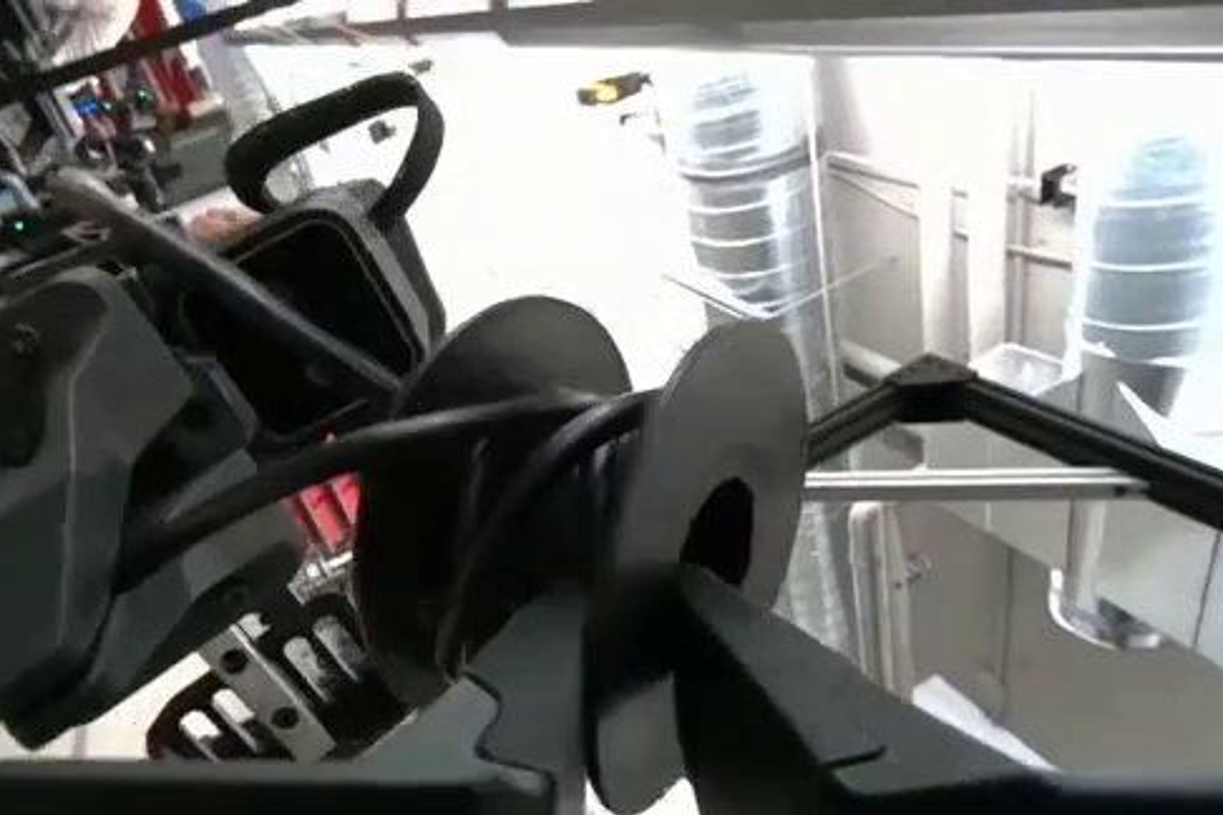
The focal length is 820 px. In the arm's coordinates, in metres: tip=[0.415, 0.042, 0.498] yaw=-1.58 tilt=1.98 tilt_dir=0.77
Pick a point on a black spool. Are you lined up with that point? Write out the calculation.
Black spool: pixel (567, 479)
Where the gripper would land if lowered vertically: (618, 601)
Offset right in the picture ≈ -0.017 m
Offset up in the picture ≈ -0.005 m, ignoring height (the point only appears above the landing spot because of the viewpoint)
Picture right, in the arm's axes = (cos(yaw), sin(yaw)) = (cos(-1.58), sin(-1.58)) = (-0.009, -1.000)
Picture up, in the arm's axes = (-sin(yaw), cos(yaw)) = (1.000, -0.009)
Move = offset right · picture right + offset up · picture up = -0.017 · (-0.009, -1.000) + (-0.005) · (1.000, -0.009) = (-0.005, 0.017) m
Goal = tip + move = (0.415, 0.042) + (-0.005, 0.017) = (0.410, 0.059) m
Distance to move = √((-0.005)² + 0.017²) = 0.018 m
Lined up (within 0.02 m)? 0.018 < 0.02, so yes
